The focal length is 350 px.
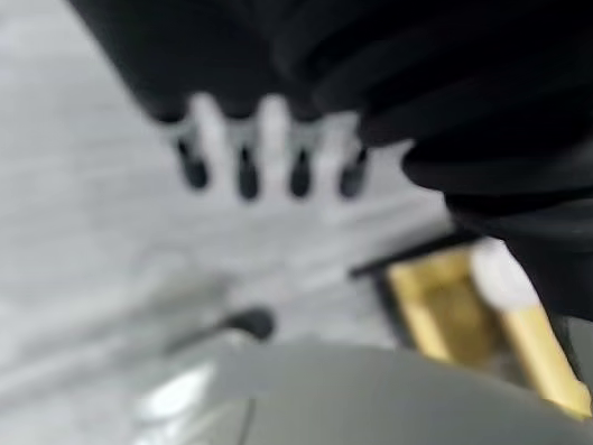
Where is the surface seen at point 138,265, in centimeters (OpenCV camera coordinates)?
(-25.7, 7.0, 56.5)

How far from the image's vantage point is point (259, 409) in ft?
0.618

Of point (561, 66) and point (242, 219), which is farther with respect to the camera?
point (242, 219)

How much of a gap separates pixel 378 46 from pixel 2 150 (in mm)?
662

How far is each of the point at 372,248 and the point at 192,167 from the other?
62.6cm

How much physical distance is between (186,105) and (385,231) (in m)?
0.692

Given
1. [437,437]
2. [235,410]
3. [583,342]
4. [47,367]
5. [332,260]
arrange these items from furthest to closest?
[332,260] → [47,367] → [235,410] → [583,342] → [437,437]

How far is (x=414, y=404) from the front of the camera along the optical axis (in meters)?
0.139

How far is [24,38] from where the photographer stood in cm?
61.2

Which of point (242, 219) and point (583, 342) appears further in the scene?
point (242, 219)

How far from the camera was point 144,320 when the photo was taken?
0.540 meters

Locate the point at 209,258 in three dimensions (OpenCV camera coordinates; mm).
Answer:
(-154, 64, 610)

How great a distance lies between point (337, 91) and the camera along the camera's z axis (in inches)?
3.86

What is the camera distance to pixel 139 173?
2.017ft

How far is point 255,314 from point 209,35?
0.562m

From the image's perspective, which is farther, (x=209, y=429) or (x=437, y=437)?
(x=209, y=429)

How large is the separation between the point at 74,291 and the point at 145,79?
20.90 inches

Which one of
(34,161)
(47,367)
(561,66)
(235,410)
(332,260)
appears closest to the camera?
(561,66)

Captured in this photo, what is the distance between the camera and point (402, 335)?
0.701 m

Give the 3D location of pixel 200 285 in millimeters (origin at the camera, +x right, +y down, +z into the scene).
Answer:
(-165, 108, 590)

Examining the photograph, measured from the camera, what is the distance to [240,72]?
0.121m

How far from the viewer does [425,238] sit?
2.630 ft
